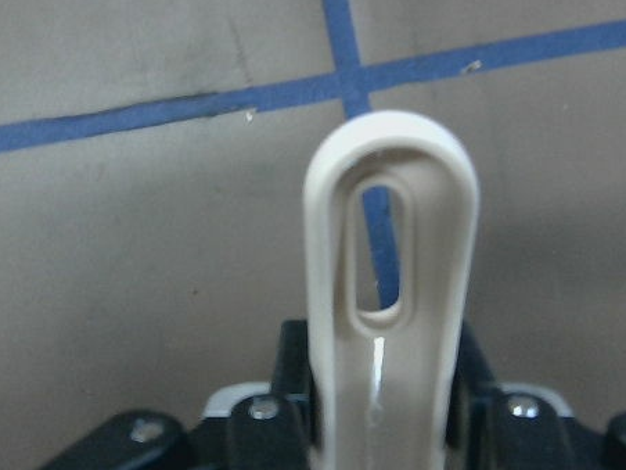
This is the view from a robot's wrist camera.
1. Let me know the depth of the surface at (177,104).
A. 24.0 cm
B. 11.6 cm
A.
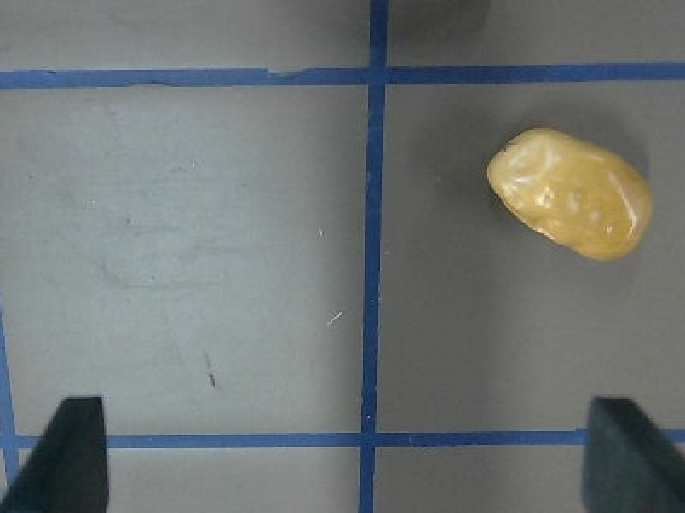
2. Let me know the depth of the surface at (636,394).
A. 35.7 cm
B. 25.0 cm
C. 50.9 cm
C.
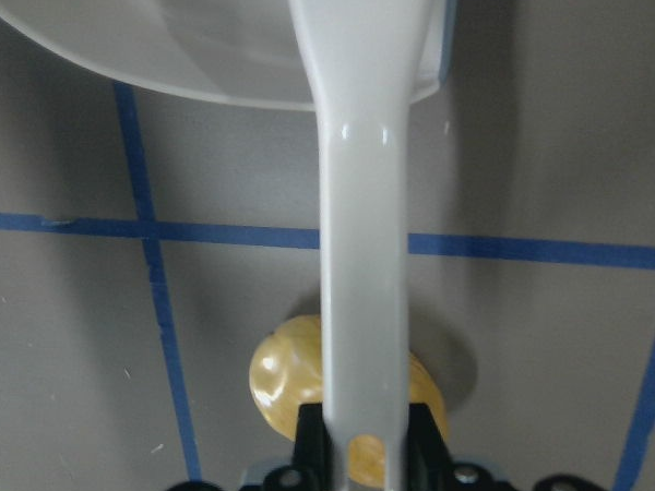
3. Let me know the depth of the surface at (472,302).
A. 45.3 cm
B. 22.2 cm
B.
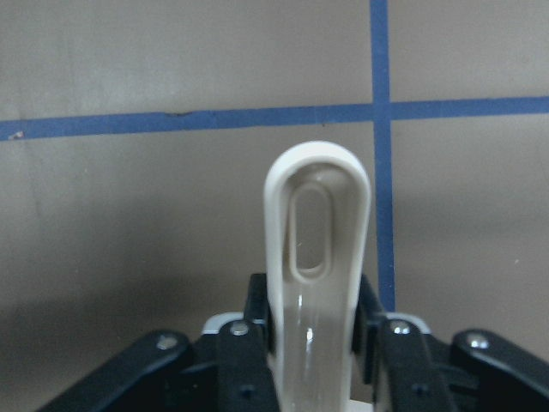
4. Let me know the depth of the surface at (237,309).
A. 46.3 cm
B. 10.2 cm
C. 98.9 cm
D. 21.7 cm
D.
